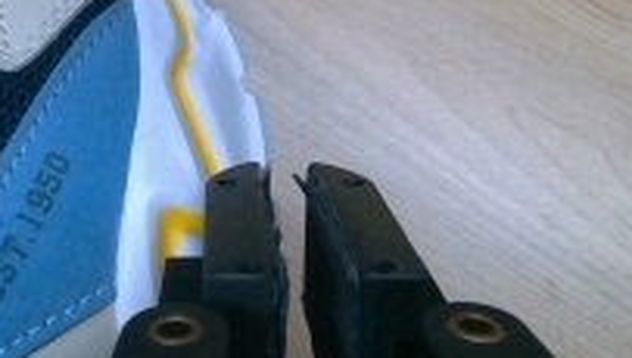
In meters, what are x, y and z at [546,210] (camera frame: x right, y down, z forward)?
(0.061, 0.008, 0.192)

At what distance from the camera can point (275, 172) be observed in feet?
0.629

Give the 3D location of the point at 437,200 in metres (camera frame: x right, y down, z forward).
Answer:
(0.032, 0.006, 0.191)

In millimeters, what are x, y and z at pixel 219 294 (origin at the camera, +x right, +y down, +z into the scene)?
(-11, 13, 77)

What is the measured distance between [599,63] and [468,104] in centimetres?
3.9

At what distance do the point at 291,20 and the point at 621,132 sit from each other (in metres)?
0.097

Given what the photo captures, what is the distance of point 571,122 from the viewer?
0.199m

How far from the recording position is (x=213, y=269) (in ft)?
0.255

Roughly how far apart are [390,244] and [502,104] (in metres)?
0.126

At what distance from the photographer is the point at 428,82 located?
0.656 feet

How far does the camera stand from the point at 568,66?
203 mm

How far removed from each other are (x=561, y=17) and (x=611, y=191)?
0.173ft

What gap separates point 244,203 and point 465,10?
0.135 metres

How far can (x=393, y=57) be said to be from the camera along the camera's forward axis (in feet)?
0.661

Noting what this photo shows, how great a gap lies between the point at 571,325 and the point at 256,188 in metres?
0.116

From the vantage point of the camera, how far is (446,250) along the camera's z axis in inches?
7.39

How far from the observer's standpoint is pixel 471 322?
0.247 feet

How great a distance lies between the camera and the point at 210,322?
2.82 inches
